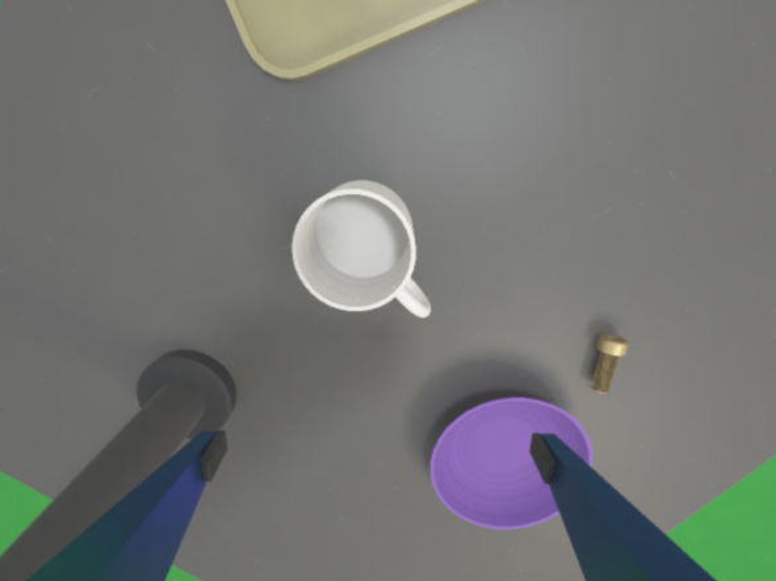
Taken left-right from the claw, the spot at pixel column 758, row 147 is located 298 mm to the right.
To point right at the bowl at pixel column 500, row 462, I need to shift 121 mm to the right and 225 mm down.
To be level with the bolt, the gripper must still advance 248 mm.
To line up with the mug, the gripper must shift left.
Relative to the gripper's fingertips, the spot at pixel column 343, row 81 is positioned 29 mm to the left, 127 mm up and 275 mm forward.
